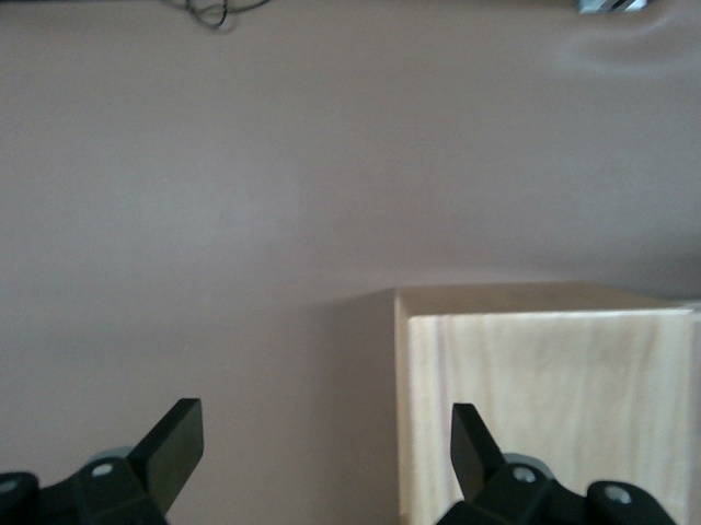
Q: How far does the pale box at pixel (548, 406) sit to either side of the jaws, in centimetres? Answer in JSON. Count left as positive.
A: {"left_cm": -19.3}
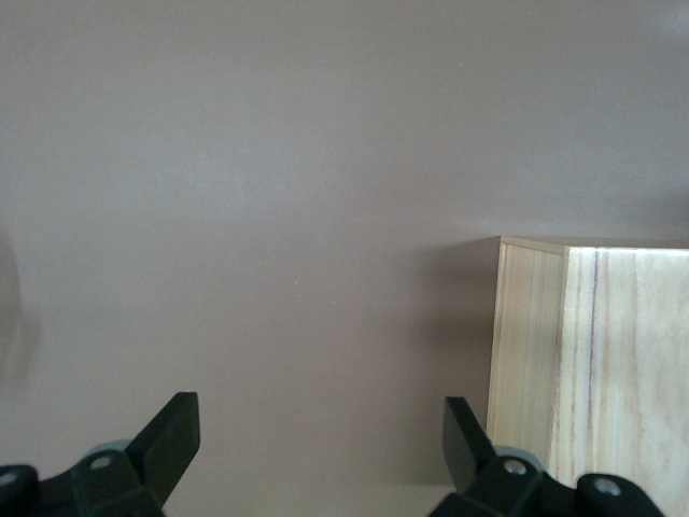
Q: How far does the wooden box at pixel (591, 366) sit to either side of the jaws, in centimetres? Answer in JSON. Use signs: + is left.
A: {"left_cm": -26.5}
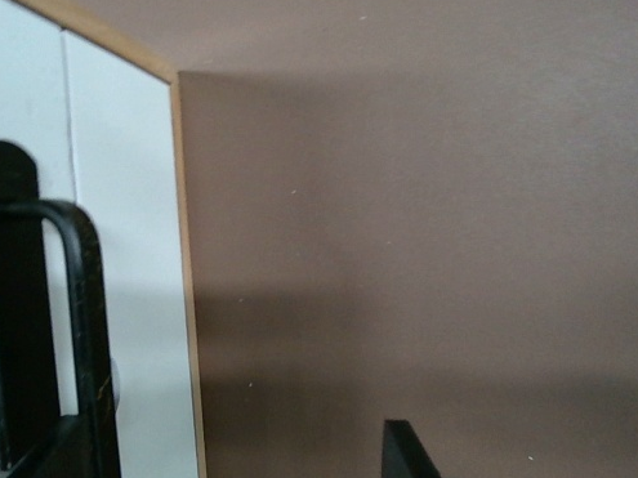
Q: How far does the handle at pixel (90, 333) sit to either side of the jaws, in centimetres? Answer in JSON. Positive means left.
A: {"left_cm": 4.9}
